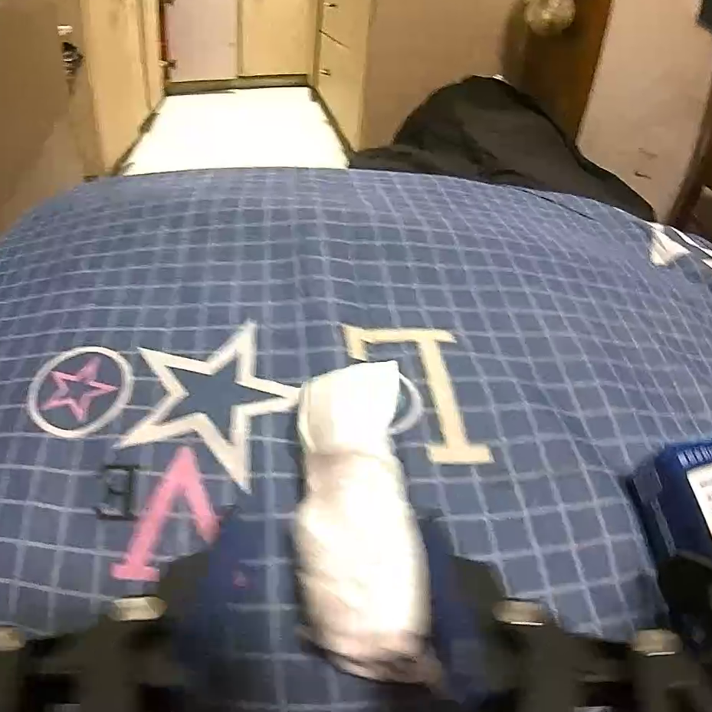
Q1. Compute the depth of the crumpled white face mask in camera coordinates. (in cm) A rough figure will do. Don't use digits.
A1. ten centimetres

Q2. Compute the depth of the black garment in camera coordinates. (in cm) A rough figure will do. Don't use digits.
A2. ninety centimetres

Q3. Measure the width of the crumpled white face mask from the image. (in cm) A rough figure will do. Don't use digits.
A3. three centimetres

